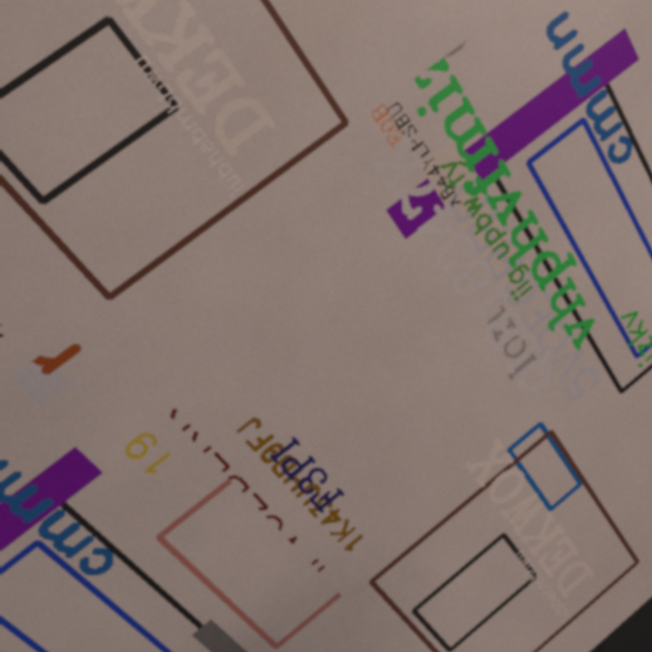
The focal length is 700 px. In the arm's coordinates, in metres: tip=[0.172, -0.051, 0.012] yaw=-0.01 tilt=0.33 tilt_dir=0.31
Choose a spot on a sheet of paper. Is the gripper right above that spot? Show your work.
Sheet of paper: pixel (384, 274)
Going straight down, the gripper lands at: (303, 400)
Offset right in the picture: about 0.016 m
Offset up in the picture: about 0.024 m
Picture right, in the arm's axes = (cos(yaw), sin(yaw)) = (cos(-0.01), sin(-0.01)) = (1.000, -0.010)
Picture up, in the arm's axes = (-sin(yaw), cos(yaw)) = (0.010, 1.000)
Move = offset right * picture right + offset up * picture up = 0.016 * (1.000, -0.010) + 0.024 * (0.010, 1.000) = (0.016, 0.024) m
Goal = tip + move = (0.172, -0.051) + (0.016, 0.024) = (0.188, -0.027) m
Length of the move = sqrt(0.016^2 + 0.024^2) = 0.029 m
Lined up (within 0.02 m)? 0.029 >= 0.02, so no
